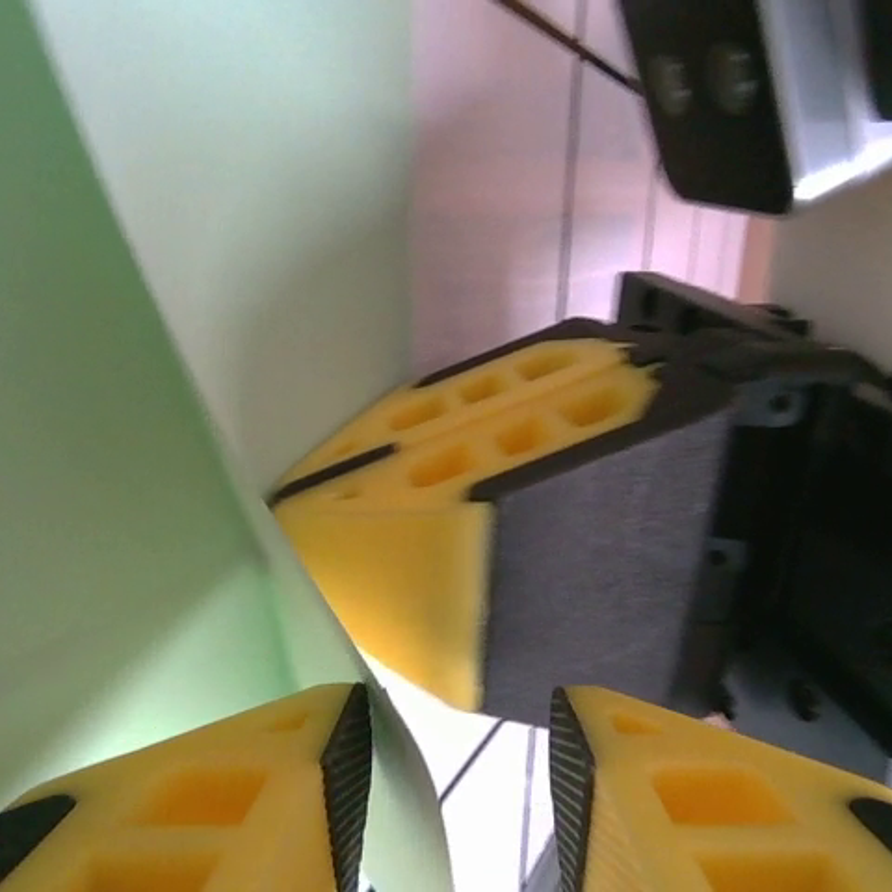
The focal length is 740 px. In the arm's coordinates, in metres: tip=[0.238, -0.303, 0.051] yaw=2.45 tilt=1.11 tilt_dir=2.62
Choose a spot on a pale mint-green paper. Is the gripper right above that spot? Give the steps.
Pale mint-green paper: pixel (101, 603)
Where the gripper would land: (210, 636)
Error right in the picture ≈ -0.016 m
Error up in the picture ≈ 0.014 m
Picture right, in the arm's axes = (cos(yaw), sin(yaw)) = (cos(2.45), sin(2.45)) = (-0.770, 0.638)
Picture up, in the arm's axes = (-sin(yaw), cos(yaw)) = (-0.638, -0.770)
Move = error right * picture right + error up * picture up = -0.016 * (-0.770, 0.638) + 0.014 * (-0.638, -0.770) = (0.003, -0.021) m
New position = tip + move = (0.238, -0.303) + (0.003, -0.021) = (0.241, -0.324) m
Distance to move = sqrt(0.003^2 + (-0.021)^2) = 0.021 m
Lined up (within 0.02 m)? 0.021 >= 0.02, so no
